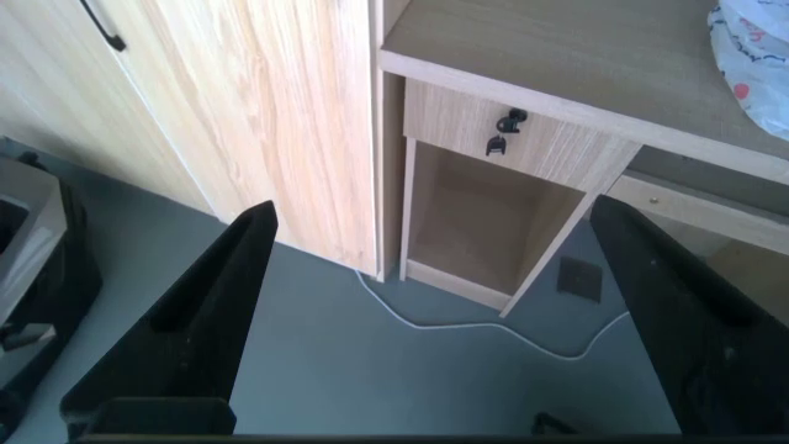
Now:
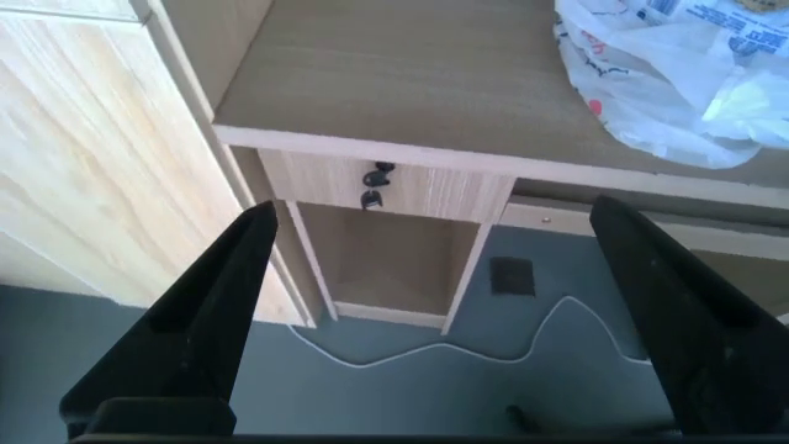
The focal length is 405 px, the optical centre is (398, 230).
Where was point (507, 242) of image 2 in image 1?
[580, 246]
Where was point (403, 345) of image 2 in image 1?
[461, 318]
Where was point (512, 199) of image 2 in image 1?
[627, 171]
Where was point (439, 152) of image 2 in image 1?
[578, 106]
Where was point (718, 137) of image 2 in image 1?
out of view
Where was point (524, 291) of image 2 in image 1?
[589, 296]
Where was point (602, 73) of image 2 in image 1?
[755, 59]
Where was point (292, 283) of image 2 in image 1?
[381, 229]
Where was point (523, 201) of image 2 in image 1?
[637, 176]
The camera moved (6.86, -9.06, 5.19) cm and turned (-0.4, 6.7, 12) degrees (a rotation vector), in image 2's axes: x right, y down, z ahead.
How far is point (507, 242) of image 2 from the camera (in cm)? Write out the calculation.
Match in image 1: (580, 246)
Lens distortion: small
Without the rotation = (580, 246) rotated by (0.4, -6.7, -12) degrees = (525, 211)
Parallax in y = 211 - 242 = -31 px
Pixels from centre = 211 - 230 = -19 px
Depth = (focal length · move down - pixels from centre · move ahead) / parallax = (405 · (-9.06) - (-19) · 5.19) / (-31) = (-3669.3 - (-98.61)) / (-31) = -3570.69 / (-31) = 115.2 cm
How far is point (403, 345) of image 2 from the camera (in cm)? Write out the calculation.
Match in image 1: (461, 318)
Lens distortion: small
Without the rotation = (461, 318) rotated by (0.4, -6.7, -12) degrees = (430, 304)
Parallax in y = 304 - 345 = -41 px
Pixels from centre = 304 - 230 = 74 px
Depth = (focal length · move down - pixels from centre · move ahead) / parallax = (405 · (-9.06) - 74 · 5.19) / (-41) = (-3669.3 - 384.06) / (-41) = -4053.36 / (-41) = 98.9 cm
